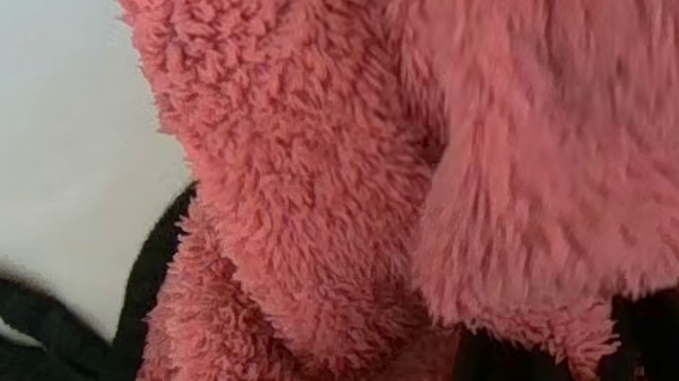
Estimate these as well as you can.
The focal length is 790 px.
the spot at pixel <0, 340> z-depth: 18.2cm
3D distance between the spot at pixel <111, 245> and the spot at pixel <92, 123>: 2.5cm
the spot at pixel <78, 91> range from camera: 16.6cm
